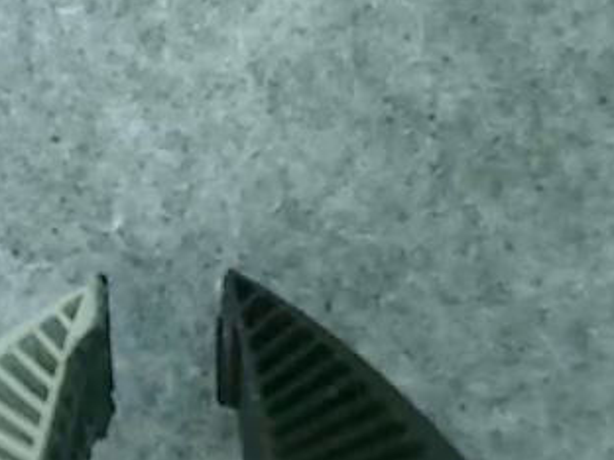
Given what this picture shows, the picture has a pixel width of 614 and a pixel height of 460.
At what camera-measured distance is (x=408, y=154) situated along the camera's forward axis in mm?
134

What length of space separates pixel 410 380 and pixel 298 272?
2.4cm

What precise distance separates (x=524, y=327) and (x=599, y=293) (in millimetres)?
13

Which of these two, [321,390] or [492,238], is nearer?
[321,390]

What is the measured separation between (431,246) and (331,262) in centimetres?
1.5

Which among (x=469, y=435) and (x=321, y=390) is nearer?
(x=321, y=390)

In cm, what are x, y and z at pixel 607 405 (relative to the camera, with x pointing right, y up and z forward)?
(4.6, -2.7, 14.6)

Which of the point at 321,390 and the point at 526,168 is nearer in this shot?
the point at 321,390

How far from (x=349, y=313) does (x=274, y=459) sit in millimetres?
46

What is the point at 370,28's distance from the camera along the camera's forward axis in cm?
13.0

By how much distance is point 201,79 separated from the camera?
4.96 inches

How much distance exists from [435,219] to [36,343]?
0.204ft

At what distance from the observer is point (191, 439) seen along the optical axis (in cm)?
13.3

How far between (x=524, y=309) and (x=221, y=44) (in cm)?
6.1

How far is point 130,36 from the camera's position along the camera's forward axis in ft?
0.404

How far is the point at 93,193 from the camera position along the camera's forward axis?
12.5 centimetres

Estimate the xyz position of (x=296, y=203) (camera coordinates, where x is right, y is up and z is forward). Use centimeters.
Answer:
(-0.2, 0.4, 13.1)

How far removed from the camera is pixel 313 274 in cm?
13.3

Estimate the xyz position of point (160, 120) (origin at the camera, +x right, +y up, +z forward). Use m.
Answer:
(-0.021, 0.016, 0.126)

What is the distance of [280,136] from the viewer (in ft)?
0.425

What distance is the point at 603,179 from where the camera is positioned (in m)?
0.140
